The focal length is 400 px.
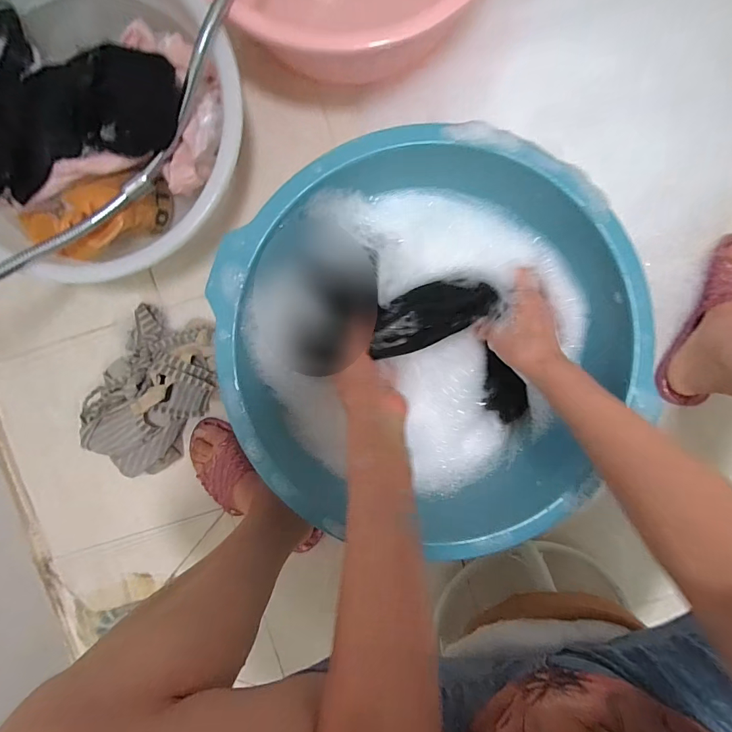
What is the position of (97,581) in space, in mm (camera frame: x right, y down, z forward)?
(-391, 314, 590)

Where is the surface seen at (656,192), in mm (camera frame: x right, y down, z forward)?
(372, -222, 518)

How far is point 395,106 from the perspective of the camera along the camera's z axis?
544 mm

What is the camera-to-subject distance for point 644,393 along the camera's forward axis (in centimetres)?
36.4

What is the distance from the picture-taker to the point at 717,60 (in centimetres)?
48.3

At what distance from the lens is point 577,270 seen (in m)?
0.400

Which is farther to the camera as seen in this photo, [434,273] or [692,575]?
[434,273]

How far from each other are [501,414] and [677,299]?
0.281 metres

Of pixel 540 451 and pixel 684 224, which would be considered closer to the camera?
pixel 540 451

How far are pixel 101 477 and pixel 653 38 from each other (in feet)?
3.059

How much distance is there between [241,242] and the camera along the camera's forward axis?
371 mm

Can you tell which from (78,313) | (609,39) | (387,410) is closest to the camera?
(387,410)

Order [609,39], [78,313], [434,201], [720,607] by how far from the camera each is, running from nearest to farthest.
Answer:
[720,607]
[434,201]
[609,39]
[78,313]

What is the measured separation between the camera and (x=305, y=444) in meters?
0.442

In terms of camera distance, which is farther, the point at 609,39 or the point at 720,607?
the point at 609,39

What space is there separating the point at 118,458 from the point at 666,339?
73.6cm

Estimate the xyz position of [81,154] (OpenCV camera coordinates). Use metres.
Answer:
(-0.317, -0.236, 0.451)

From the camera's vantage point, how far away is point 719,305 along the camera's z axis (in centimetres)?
49.8

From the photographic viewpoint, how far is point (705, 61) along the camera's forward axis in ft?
1.588

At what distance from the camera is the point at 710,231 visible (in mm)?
522

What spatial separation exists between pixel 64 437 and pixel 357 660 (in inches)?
21.94

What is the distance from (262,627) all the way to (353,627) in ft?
1.305

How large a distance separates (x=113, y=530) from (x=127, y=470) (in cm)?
14.6
